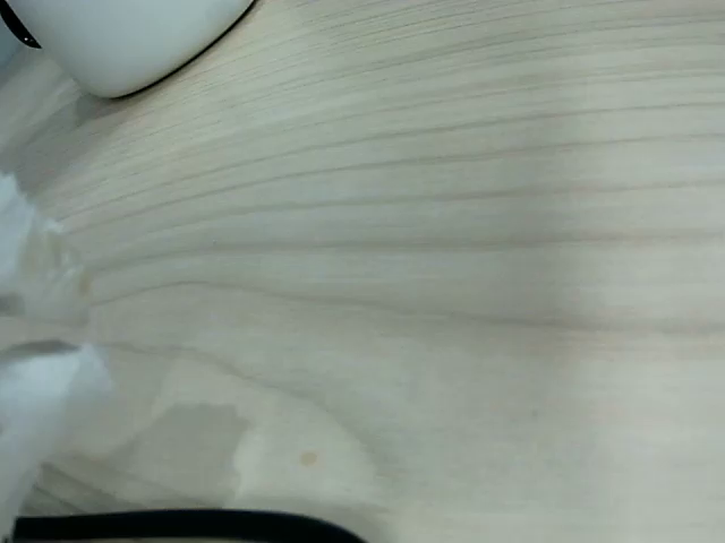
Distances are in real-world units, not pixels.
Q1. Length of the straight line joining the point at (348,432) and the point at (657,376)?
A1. 0.039 m

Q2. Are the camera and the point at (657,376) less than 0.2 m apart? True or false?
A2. true

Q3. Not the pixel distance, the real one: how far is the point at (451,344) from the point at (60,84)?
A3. 0.277 m

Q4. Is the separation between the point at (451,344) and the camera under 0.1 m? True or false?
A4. true

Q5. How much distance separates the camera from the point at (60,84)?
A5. 0.276 m

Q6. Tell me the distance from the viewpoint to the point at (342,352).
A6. 0.093 m

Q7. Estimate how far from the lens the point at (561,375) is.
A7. 0.076 m

